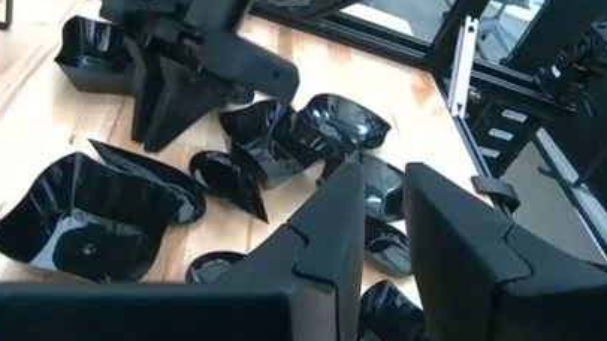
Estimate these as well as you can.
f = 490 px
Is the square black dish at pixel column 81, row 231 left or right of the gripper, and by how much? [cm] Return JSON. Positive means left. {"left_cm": 18.7}
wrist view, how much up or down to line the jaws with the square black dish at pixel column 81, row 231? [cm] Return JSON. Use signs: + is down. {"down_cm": 13.6}
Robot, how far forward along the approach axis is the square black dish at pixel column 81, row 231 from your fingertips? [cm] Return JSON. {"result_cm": 17.8}
